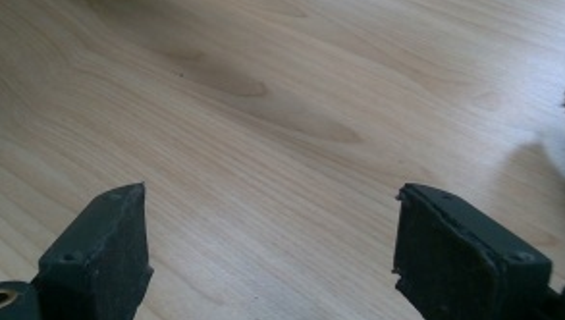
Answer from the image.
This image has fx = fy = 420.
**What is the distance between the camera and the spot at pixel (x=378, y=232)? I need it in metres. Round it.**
The camera is 0.17 metres from the spot at pixel (x=378, y=232).

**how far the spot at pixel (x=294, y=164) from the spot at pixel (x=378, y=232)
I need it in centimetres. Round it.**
About 4 centimetres, straight-line.

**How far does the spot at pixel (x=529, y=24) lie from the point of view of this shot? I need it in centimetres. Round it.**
The spot at pixel (x=529, y=24) sits about 25 centimetres away.

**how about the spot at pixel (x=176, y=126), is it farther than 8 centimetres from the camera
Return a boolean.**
true

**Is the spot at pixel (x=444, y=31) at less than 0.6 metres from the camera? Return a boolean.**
true

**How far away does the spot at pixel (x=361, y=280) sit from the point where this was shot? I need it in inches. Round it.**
The depth is 6 inches.

